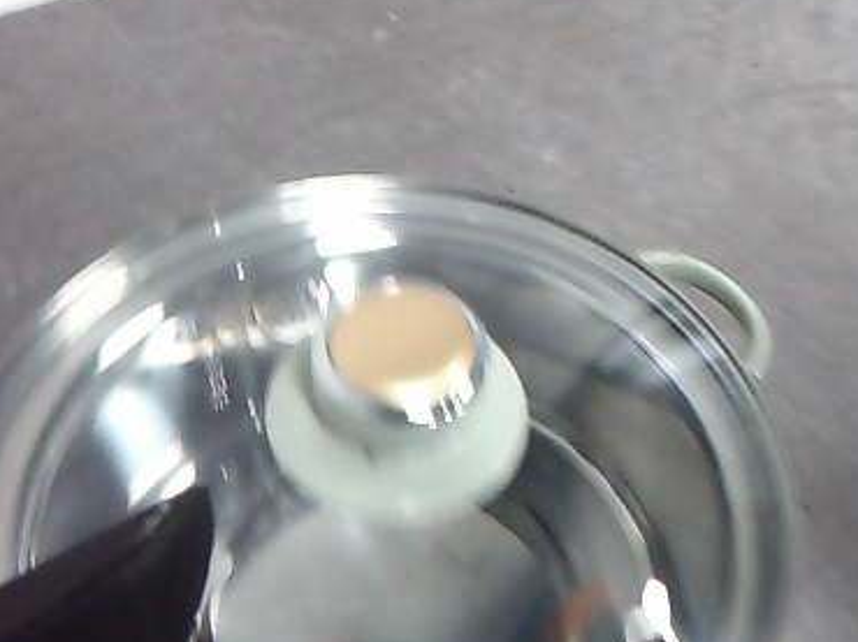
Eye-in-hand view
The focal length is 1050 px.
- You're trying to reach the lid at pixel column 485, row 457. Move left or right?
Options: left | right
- left
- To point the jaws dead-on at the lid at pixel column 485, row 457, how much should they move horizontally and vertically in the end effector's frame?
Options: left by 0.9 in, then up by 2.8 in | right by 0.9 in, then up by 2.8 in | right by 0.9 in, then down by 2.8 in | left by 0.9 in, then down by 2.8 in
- left by 0.9 in, then down by 2.8 in
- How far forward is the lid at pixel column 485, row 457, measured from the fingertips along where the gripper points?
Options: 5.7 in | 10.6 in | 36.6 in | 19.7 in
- 5.7 in
